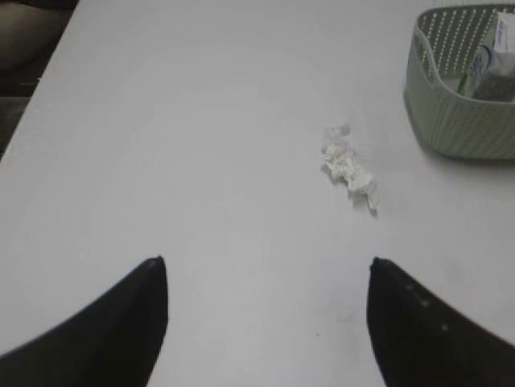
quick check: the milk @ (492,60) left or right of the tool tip Right
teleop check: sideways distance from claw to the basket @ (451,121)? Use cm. 17.6 cm to the right
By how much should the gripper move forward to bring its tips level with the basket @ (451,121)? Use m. About 0.270 m
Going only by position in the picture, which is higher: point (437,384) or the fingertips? The fingertips
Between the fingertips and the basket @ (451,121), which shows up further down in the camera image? The fingertips
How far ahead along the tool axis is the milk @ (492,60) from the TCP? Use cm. About 29.1 cm
